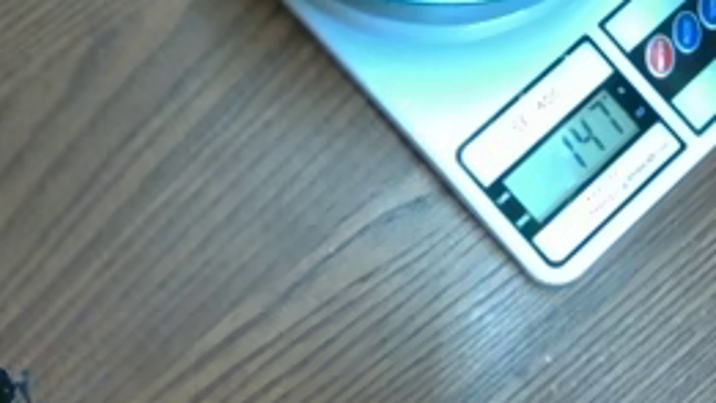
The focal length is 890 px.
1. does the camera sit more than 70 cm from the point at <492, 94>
no
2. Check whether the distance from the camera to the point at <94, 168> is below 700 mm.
yes
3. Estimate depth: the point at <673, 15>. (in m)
0.318 m
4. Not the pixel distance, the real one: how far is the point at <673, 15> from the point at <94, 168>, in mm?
224 mm
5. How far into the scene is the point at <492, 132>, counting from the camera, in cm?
31.6 cm
